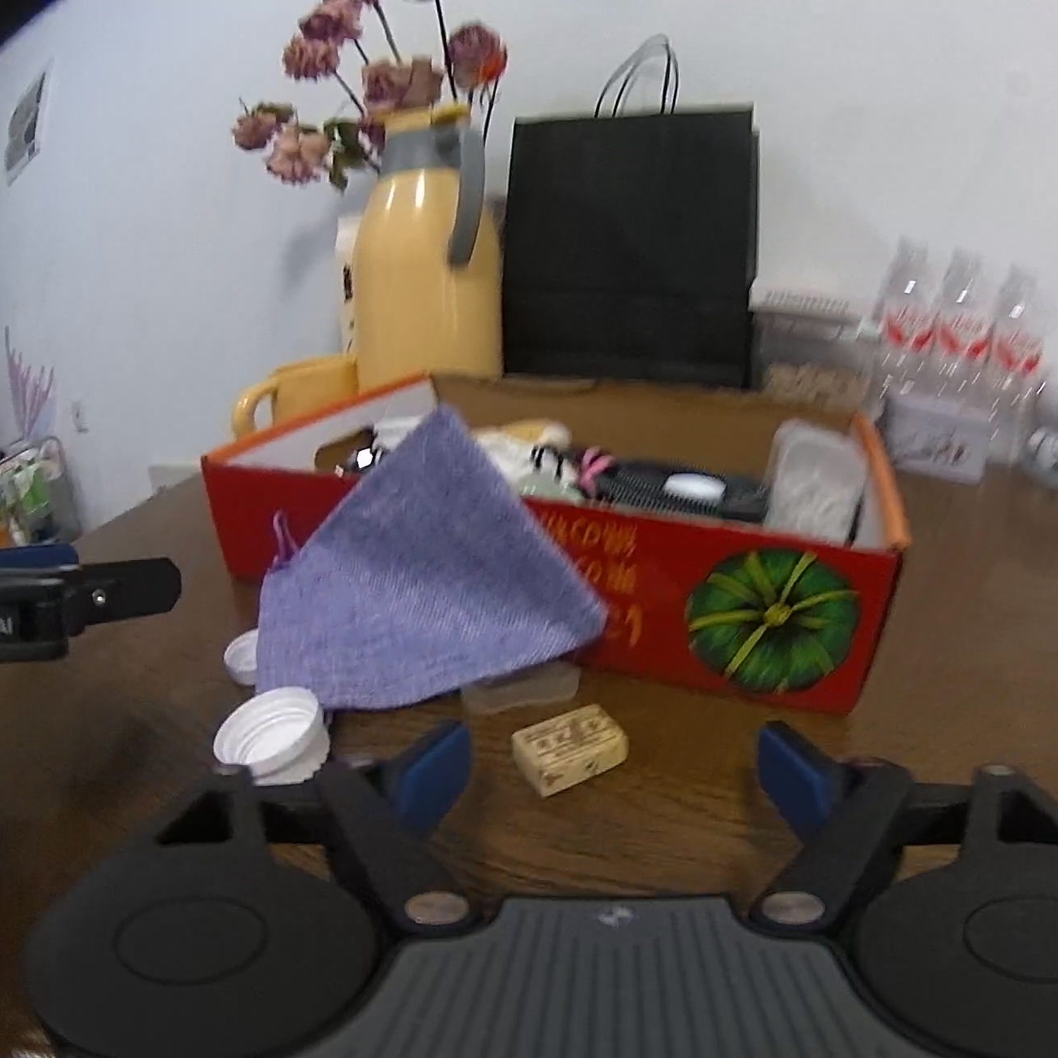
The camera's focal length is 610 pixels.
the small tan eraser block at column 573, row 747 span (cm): 3
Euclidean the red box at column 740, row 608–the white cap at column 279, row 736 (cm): 16
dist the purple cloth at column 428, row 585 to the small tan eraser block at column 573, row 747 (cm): 9
